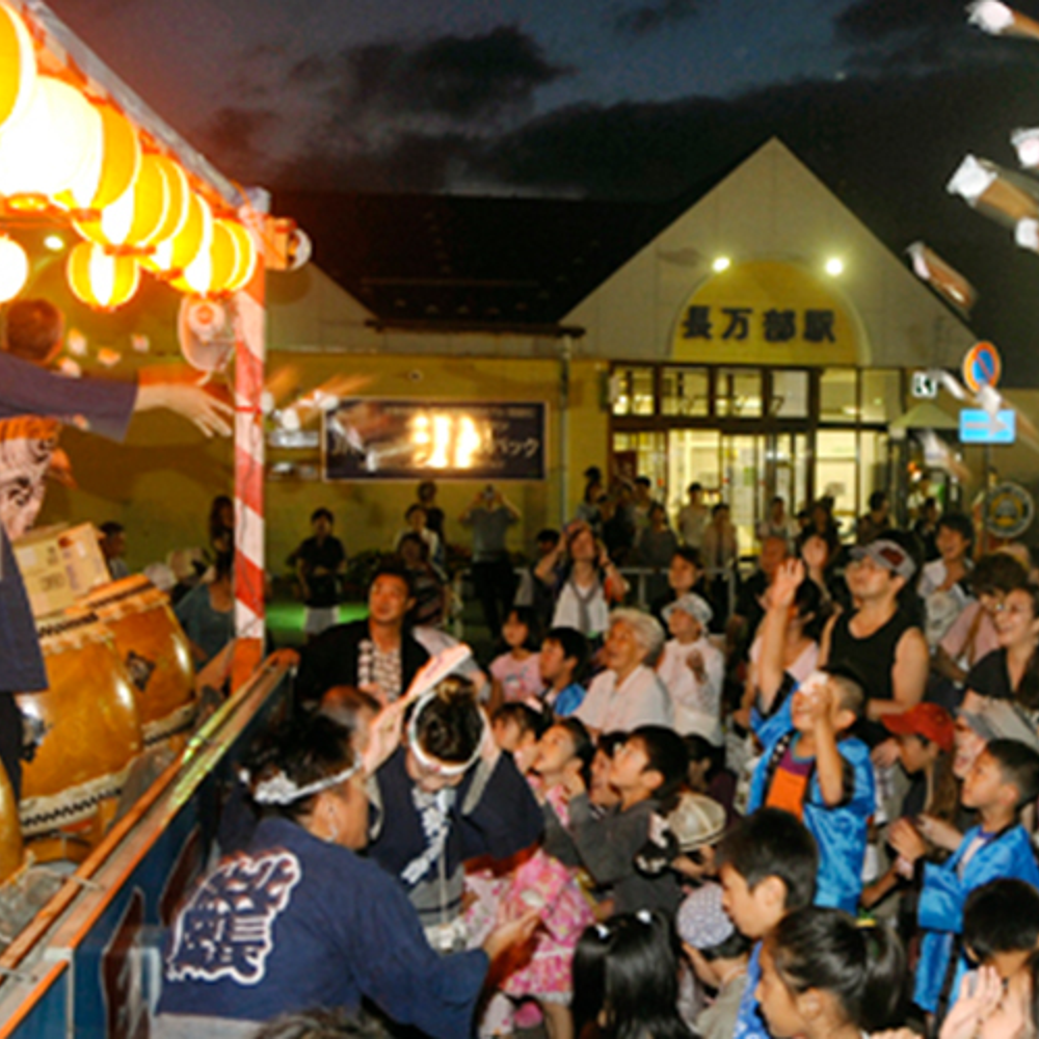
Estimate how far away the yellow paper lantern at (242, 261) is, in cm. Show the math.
Opposite edges: (238, 222), (235, 291)
True span ≈ 35.4 cm
Apparent span = √((238 - 235)² + (291 - 222)²) = 69 px
Focal length ≈ 1260 px
Distance = focal length × true span / apparent span = 1260 × 35.4 / 69 = 646.4 cm
